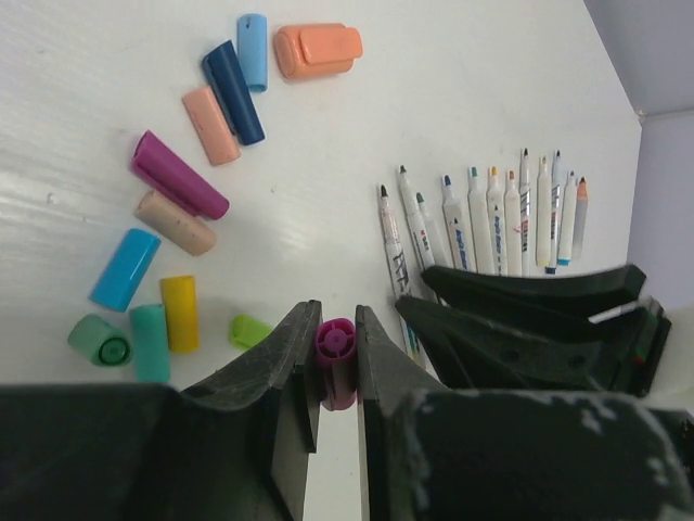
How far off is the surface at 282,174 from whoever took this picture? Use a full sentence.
Seen from the camera, the surface at 282,174 lies at a depth of 20.8 centimeters.
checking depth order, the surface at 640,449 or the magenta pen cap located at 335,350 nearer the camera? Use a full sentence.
In this photo, of the surface at 640,449 and the magenta pen cap located at 335,350, the one closer to the camera is the surface at 640,449.
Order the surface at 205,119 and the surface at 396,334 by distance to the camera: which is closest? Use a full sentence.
Of the surface at 396,334 and the surface at 205,119, the one nearer the lens is the surface at 205,119.
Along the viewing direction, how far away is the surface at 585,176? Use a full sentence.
The surface at 585,176 is at a depth of 53.8 centimeters.
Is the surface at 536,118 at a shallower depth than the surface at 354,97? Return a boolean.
false
